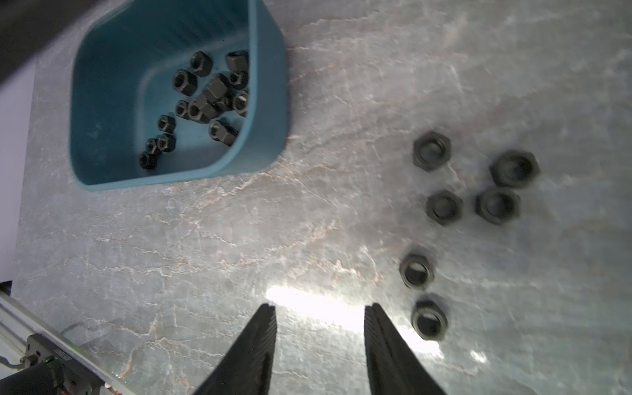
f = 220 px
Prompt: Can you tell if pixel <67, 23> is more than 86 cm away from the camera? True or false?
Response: False.

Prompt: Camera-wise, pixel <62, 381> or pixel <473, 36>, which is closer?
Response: pixel <473, 36>

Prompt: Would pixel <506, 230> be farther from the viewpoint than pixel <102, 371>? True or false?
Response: False.

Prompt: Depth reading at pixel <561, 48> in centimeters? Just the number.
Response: 13.8

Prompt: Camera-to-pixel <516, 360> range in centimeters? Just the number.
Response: 13.9

